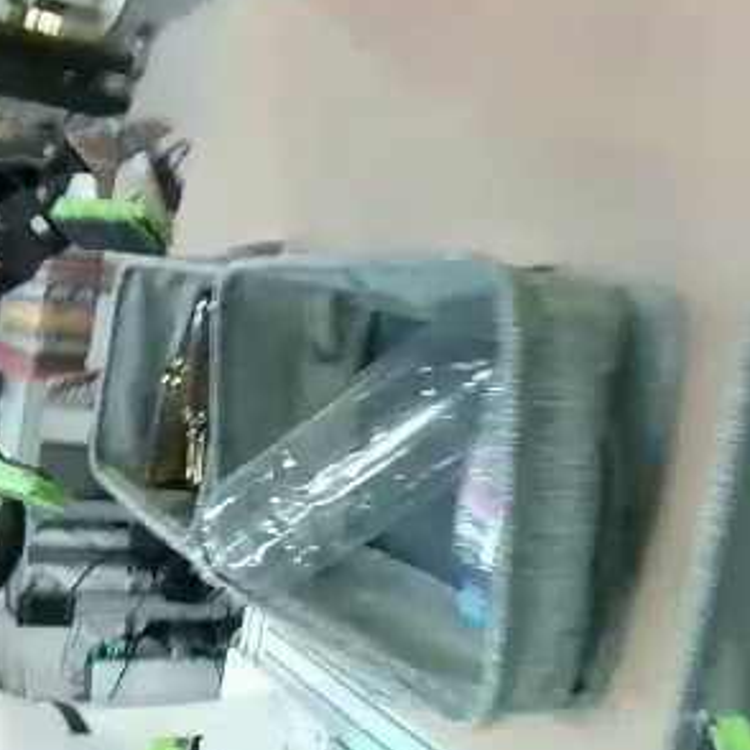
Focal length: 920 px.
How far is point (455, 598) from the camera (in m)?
0.543
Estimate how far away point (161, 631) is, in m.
2.424
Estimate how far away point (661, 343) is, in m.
0.436
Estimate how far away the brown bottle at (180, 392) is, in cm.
84.6
